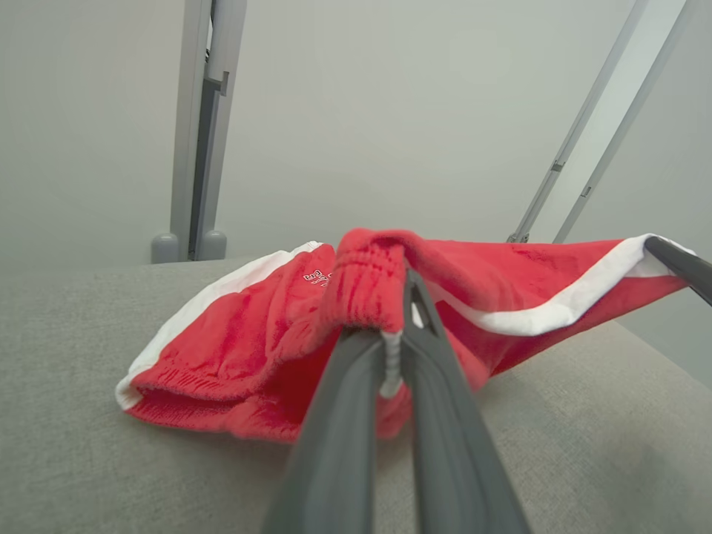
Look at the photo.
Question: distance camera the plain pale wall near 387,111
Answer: About 703 mm.

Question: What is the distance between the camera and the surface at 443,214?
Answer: About 968 mm.

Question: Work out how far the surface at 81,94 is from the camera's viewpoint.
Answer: About 473 mm.

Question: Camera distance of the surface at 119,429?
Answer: About 211 mm.

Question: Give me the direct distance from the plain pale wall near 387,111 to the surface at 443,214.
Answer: About 358 mm.

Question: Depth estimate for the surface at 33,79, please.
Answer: About 442 mm.

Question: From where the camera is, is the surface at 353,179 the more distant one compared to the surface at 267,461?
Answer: Yes.

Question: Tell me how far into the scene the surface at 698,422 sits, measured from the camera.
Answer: About 344 mm.

